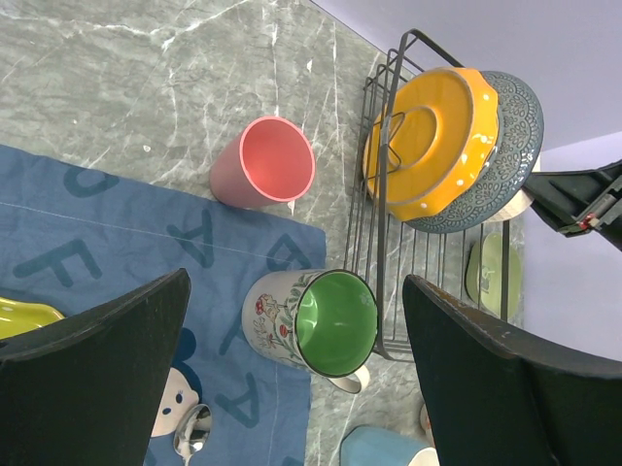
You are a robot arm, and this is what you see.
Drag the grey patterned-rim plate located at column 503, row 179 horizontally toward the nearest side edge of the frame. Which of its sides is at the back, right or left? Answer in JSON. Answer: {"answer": "left"}
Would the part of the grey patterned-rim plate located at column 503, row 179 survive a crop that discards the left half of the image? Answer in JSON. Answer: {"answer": "yes"}
